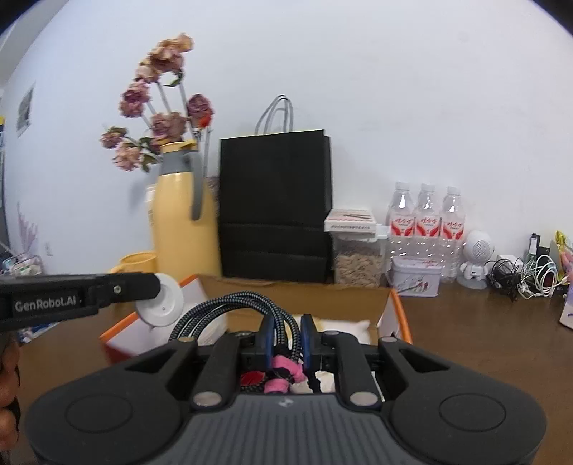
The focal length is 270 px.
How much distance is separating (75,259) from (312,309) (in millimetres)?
1271

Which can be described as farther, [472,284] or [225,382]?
[472,284]

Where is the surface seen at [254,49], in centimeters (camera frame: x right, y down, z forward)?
(-8.7, -57.0, 56.0)

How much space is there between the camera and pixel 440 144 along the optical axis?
0.513m

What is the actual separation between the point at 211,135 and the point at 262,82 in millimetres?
205

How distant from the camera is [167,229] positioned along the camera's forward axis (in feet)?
1.567

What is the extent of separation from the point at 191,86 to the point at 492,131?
2.751 feet

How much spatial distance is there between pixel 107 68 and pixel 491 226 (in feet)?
4.791

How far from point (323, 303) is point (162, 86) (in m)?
0.811

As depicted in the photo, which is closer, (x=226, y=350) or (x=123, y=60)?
(x=226, y=350)

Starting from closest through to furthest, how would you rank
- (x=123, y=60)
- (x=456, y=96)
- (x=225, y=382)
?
1. (x=225, y=382)
2. (x=456, y=96)
3. (x=123, y=60)

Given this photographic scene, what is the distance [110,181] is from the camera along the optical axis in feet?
2.715

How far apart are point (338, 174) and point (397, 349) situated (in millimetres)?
583

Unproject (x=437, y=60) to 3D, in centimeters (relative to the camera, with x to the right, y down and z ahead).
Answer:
(37.4, -48.9, 44.2)

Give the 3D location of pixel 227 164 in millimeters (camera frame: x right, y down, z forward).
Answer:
(-134, -212, 572)

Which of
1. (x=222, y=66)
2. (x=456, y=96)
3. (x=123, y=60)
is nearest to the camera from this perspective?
(x=456, y=96)

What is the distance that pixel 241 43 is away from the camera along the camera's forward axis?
0.562 meters

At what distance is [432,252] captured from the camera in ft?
1.783

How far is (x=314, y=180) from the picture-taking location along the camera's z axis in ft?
1.694

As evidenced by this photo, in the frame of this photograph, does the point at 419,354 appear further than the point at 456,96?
No

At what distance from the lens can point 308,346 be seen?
0.100m

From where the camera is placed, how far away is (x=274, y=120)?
1.998 ft

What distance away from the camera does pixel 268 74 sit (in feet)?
1.887
